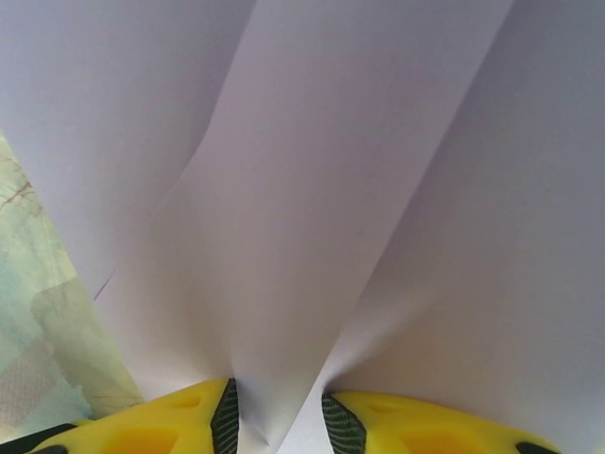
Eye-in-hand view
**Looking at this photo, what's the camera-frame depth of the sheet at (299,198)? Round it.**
0.07 meters

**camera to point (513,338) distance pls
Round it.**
0.07 meters

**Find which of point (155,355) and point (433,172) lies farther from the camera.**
point (155,355)

